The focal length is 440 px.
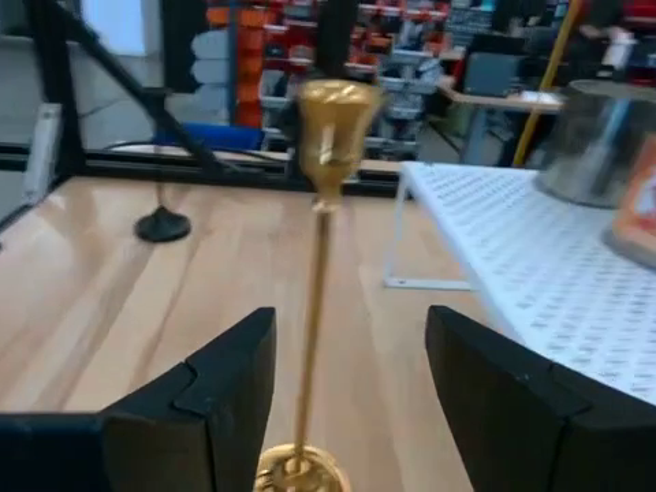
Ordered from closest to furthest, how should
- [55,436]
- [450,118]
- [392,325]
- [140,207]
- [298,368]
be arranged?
[55,436]
[298,368]
[392,325]
[140,207]
[450,118]

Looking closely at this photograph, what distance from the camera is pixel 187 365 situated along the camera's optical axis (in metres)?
0.07

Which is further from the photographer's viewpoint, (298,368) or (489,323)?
(489,323)

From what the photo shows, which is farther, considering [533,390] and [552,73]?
[552,73]

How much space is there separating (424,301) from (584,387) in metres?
0.41

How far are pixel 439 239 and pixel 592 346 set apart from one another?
0.39 meters

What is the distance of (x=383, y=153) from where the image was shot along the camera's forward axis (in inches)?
90.75

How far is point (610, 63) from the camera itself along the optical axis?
244.7cm

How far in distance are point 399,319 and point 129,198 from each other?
1.363ft

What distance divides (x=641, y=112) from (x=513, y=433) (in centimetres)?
35.6

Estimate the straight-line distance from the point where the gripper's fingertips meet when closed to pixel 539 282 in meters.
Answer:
0.19

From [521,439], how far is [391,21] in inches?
88.01

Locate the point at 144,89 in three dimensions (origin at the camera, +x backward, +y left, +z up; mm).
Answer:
(-604, 258, 219)

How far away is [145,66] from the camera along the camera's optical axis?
452.6 centimetres

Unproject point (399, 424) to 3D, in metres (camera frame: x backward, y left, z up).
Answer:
(-0.325, -0.052, -0.131)

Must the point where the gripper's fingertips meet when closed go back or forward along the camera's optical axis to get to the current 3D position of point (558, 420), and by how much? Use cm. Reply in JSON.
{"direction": "back", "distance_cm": 5.0}

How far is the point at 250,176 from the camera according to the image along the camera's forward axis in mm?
679

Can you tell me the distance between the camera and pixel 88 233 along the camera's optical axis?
51.6cm

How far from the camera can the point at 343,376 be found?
36.1 cm

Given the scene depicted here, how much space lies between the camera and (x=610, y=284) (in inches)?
10.40

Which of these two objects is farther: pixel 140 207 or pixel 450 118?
pixel 450 118

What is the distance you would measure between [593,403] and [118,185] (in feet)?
2.28

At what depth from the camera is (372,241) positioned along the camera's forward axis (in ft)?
1.88

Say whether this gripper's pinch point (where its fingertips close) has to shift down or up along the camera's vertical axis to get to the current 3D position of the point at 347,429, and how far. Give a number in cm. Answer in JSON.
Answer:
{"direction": "down", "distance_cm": 11.3}

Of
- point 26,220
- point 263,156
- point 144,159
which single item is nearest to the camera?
point 26,220

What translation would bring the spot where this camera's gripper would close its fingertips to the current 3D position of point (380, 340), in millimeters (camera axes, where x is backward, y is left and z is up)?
(-296, -42, -68)

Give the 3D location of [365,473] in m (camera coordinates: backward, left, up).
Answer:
(-0.287, -0.024, -0.149)
